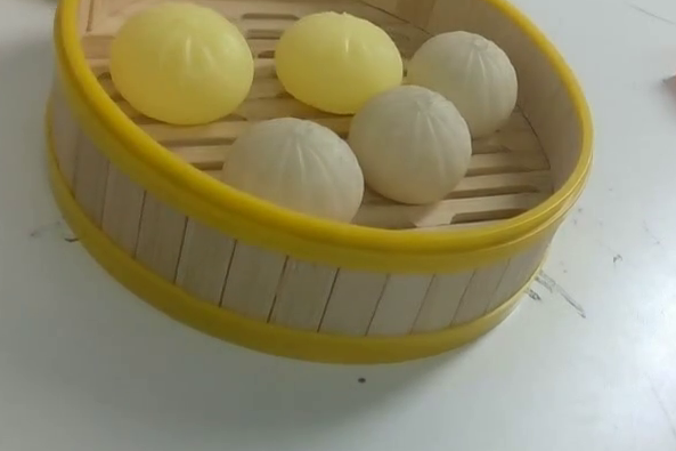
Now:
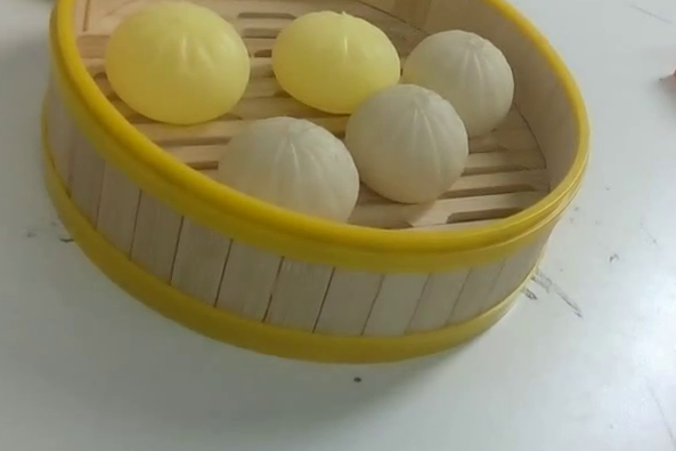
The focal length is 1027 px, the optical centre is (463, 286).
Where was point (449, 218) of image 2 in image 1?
[453, 219]
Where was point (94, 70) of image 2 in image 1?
[98, 70]
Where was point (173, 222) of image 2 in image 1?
[178, 222]
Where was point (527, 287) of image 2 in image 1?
[530, 287]
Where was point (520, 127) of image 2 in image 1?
[523, 128]
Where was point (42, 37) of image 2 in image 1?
[46, 37]
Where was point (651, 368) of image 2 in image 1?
[655, 369]
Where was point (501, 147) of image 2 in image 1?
[504, 148]
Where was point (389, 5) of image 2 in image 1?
[392, 6]
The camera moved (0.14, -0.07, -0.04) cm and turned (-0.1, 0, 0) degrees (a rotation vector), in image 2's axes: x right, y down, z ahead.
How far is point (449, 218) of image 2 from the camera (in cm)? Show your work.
Same point in image 1: (453, 219)
Lens distortion: small
Without the rotation = (453, 219) rotated by (0.1, 0, 0) degrees = (453, 217)
Shift in x = 453 - 449 = 4 px, too small to triangulate
Depth: about 42.9 cm
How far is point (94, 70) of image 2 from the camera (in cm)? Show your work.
Same point in image 1: (98, 70)
Lens distortion: small
Without the rotation = (98, 70) rotated by (0.1, 0, 0) degrees = (98, 68)
Shift in x = 98 - 94 = 4 px, too small to triangulate
Depth: about 40.5 cm
